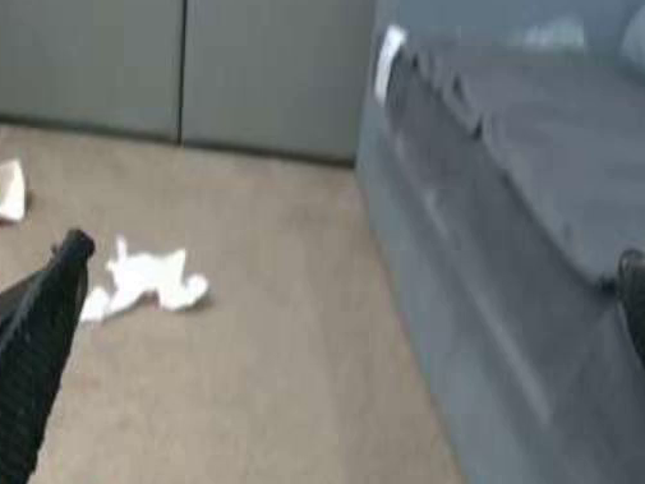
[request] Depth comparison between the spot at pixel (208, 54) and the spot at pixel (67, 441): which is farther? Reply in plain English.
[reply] In this photo, of the spot at pixel (208, 54) and the spot at pixel (67, 441), the more distant one is the spot at pixel (208, 54).
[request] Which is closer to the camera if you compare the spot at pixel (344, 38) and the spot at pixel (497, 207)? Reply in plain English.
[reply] Between the spot at pixel (344, 38) and the spot at pixel (497, 207), the lens is nearest to the spot at pixel (497, 207).
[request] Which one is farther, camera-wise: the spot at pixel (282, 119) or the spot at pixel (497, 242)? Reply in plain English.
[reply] Of the pair the spot at pixel (282, 119) and the spot at pixel (497, 242), the one farther out is the spot at pixel (282, 119).
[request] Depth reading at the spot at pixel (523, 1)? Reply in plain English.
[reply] Looking through the camera, the spot at pixel (523, 1) is about 117.4 cm away.
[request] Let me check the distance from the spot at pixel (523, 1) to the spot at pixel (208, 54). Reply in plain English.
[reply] From the spot at pixel (523, 1) to the spot at pixel (208, 54) it is 62.8 cm.
